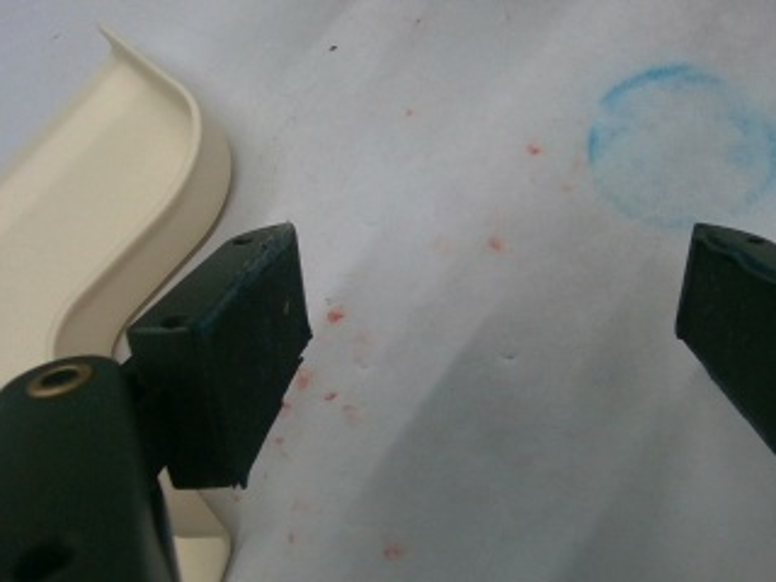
the blue circle at (685, 151) how wide
Answer: Looks like 5 cm.
depth from camera for the blue circle at (685, 151)
Answer: The camera is 13 cm from the blue circle at (685, 151).
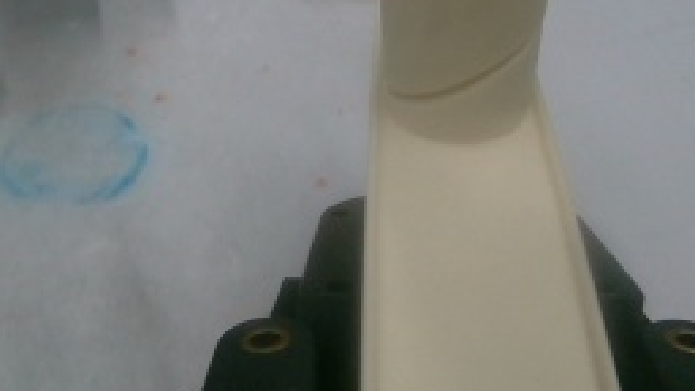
depth from camera for the blue circle at (77, 153)
Answer: The camera is 20 cm from the blue circle at (77, 153).
